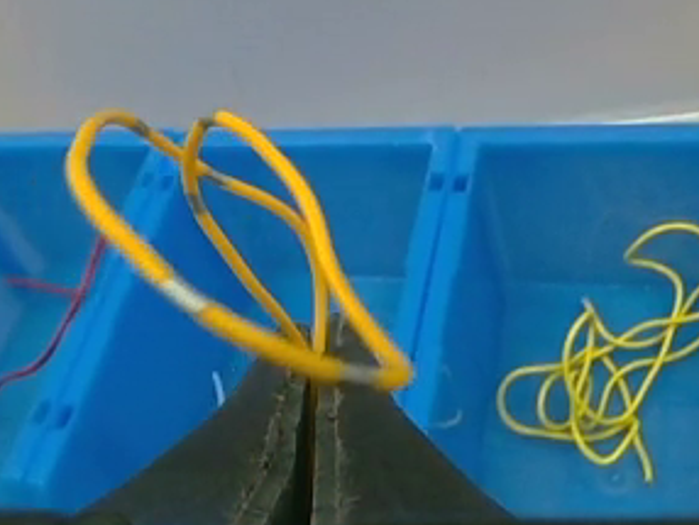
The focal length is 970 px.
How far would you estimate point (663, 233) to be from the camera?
18.75 inches

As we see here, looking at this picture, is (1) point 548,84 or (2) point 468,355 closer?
(2) point 468,355

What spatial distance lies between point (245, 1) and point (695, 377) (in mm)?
324

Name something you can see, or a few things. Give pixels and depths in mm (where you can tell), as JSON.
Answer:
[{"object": "blue bin", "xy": [619, 137], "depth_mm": 438}, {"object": "yellow cable", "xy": [228, 252]}]

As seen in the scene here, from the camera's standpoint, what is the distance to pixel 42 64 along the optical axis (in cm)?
61.4

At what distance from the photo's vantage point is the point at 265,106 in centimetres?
62.8

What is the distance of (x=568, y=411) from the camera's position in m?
0.476

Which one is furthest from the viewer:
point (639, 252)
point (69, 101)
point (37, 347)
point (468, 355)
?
point (69, 101)

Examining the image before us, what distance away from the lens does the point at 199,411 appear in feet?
1.718

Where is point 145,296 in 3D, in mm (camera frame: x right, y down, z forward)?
(-98, 16, 468)

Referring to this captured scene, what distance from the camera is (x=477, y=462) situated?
46.1cm

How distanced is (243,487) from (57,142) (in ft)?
1.580

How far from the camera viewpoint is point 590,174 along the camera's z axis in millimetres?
456

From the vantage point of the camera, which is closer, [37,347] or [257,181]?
[257,181]

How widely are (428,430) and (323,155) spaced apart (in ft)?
0.553

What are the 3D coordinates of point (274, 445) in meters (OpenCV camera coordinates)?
(-0.007, 0.018, 0.097)

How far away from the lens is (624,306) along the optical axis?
0.507m

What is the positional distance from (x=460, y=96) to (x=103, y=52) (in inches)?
8.91
